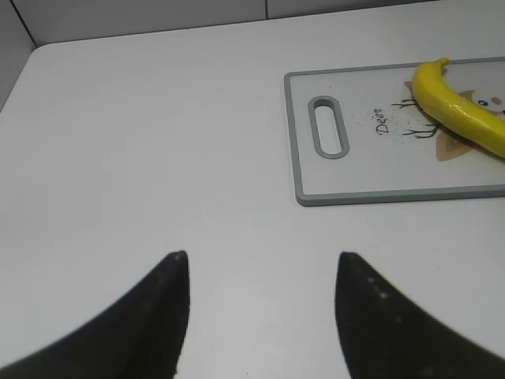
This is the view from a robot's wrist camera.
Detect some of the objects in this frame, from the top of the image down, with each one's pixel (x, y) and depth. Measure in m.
1. yellow banana: [464, 118]; 0.431 m
2. white cutting board: [394, 154]; 0.443 m

